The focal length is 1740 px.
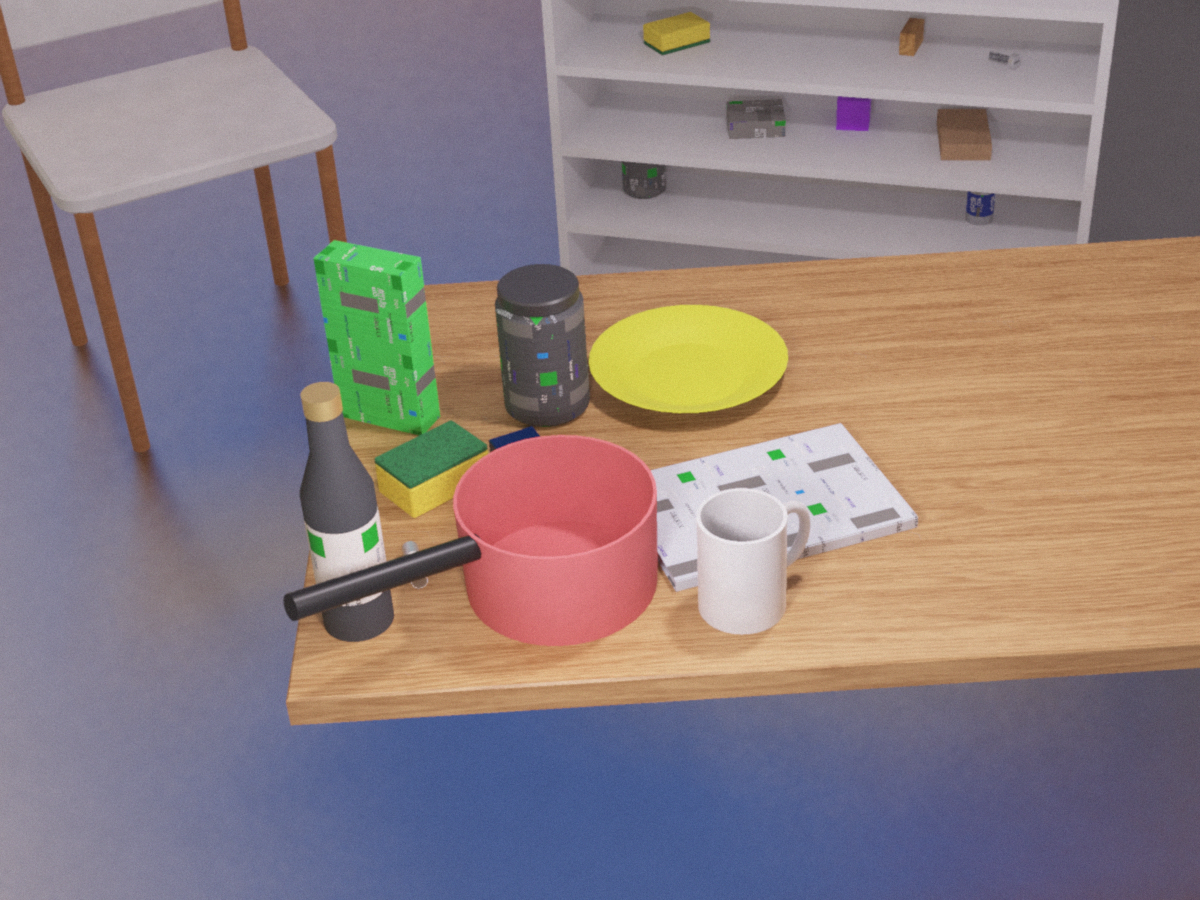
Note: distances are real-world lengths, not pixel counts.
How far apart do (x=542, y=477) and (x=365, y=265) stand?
0.865ft

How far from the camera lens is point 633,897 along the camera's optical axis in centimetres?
202.7

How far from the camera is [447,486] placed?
5.242ft

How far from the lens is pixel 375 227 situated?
339.2cm

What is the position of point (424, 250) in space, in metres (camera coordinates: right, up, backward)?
(-0.333, 0.378, -3.307)

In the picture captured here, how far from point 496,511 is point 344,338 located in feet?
0.85

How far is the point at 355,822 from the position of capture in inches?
84.37

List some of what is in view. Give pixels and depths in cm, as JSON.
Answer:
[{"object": "sponge", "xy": [428, 467], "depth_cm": 158.5}, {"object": "jar", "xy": [542, 345], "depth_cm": 163.6}]

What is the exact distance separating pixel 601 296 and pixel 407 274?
344 millimetres

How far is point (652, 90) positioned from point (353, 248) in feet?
4.25

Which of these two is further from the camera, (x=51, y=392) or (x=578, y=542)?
(x=51, y=392)

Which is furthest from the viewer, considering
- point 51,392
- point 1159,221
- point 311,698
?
point 1159,221

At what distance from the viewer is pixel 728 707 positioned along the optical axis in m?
2.27

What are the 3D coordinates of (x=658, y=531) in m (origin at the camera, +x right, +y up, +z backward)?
(0.052, -0.072, -1.538)

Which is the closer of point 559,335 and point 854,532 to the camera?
point 854,532

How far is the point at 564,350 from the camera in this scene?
164.7 cm

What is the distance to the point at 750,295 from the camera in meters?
1.88

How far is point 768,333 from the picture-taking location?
177.4 cm
